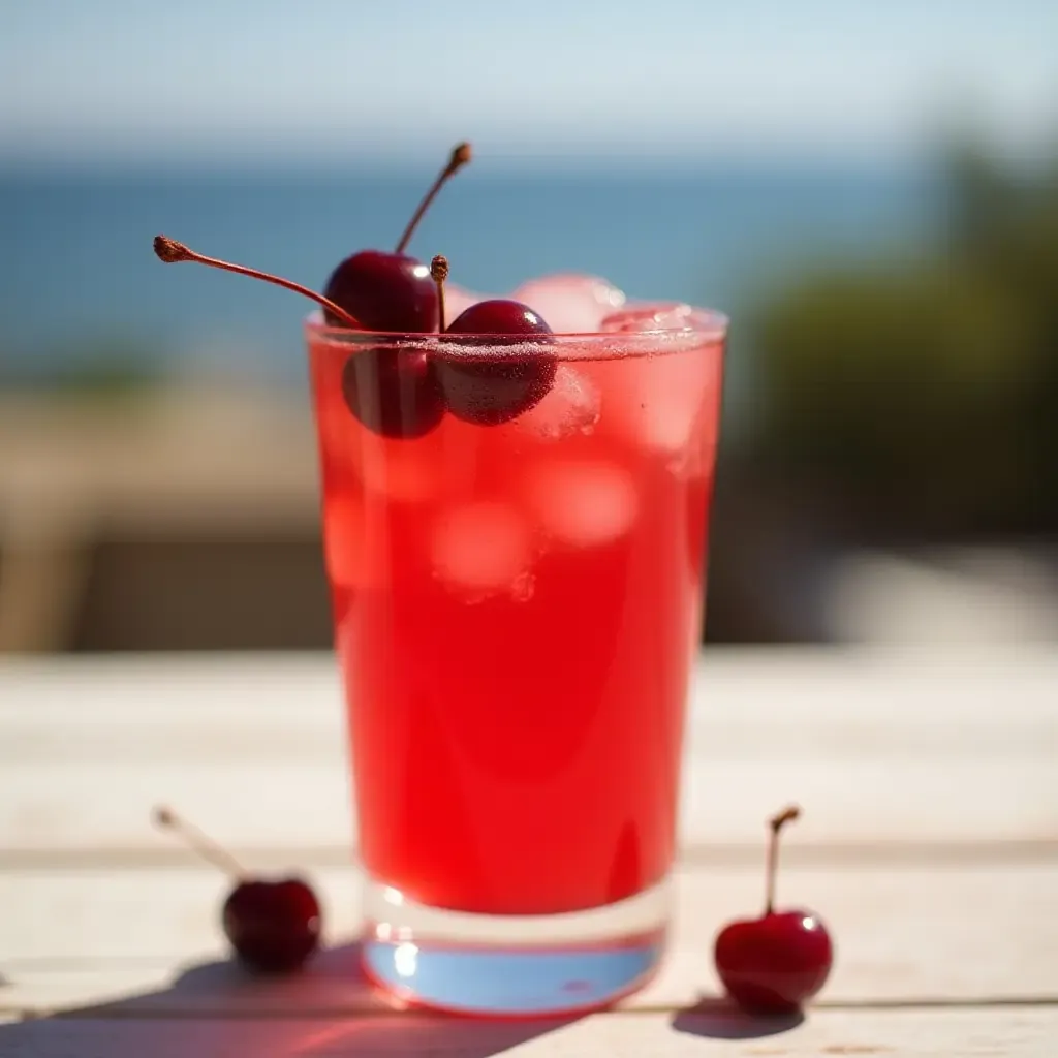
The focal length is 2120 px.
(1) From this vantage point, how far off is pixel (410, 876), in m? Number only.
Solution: 0.416
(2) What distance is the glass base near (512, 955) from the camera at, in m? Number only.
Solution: 0.407
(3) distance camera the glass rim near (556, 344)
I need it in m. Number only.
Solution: 0.393
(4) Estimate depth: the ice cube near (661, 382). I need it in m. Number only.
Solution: 0.410
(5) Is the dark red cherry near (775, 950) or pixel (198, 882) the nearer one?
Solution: dark red cherry near (775, 950)
